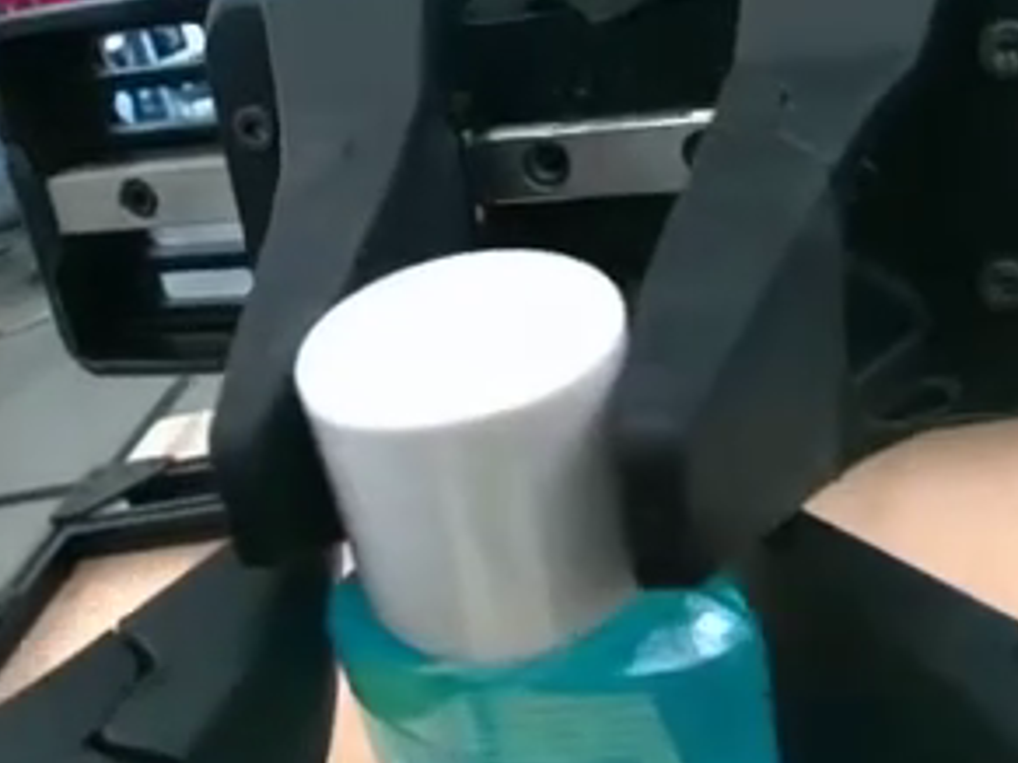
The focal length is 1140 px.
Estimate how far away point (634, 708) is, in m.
0.080
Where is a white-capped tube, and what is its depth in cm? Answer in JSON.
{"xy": [463, 355], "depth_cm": 7.5}
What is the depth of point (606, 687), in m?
0.079
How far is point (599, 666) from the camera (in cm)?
7.9
